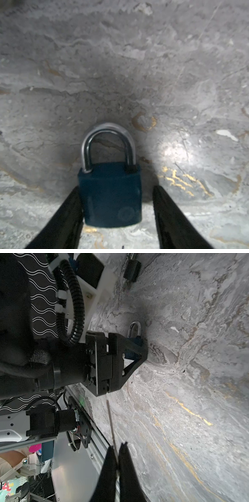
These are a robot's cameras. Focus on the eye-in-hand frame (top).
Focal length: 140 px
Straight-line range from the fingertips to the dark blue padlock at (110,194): 0.7 inches.
